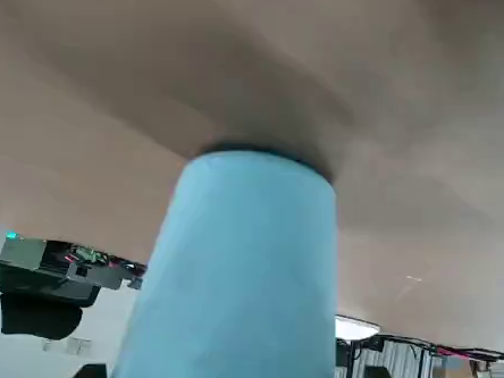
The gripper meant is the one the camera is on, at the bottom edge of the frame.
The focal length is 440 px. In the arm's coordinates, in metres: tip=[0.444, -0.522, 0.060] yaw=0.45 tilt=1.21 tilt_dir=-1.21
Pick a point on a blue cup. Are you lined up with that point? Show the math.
Blue cup: pixel (228, 354)
Where the gripper would land if it went straight down: (284, 180)
Error right in the picture ~ -0.001 m
Error up in the picture ~ 0.045 m, ignoring height (the point only appears below the landing spot because of the viewpoint)
Picture right, in the arm's axes = (cos(yaw), sin(yaw)) = (cos(0.45), sin(0.45)) = (0.900, 0.435)
Picture up, in the arm's axes = (-sin(yaw), cos(yaw)) = (-0.435, 0.900)
Move = error right * picture right + error up * picture up = -0.001 * (0.900, 0.435) + 0.045 * (-0.435, 0.900) = (-0.020, 0.040) m
Goal = tip + move = (0.444, -0.522) + (-0.020, 0.040) = (0.424, -0.482) m
Length of the move = sqrt((-0.020)**2 + 0.040**2) = 0.045 m
Lined up (within 0.02 m)? 0.045 >= 0.02, so no
